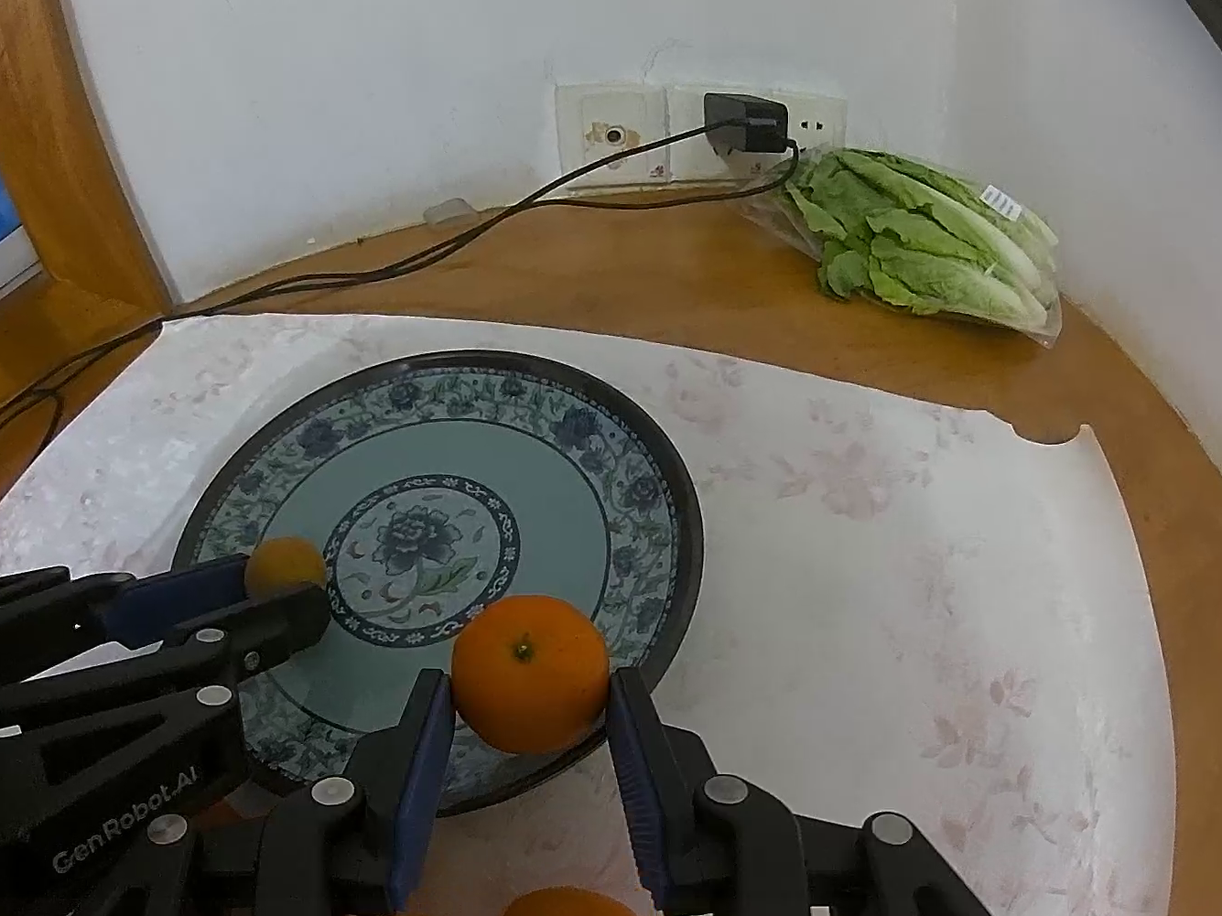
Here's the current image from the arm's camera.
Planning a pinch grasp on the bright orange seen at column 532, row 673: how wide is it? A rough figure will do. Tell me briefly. About 0.03m across.
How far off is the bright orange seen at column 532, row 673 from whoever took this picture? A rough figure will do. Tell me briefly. It's roughly 0.11m from the lens.
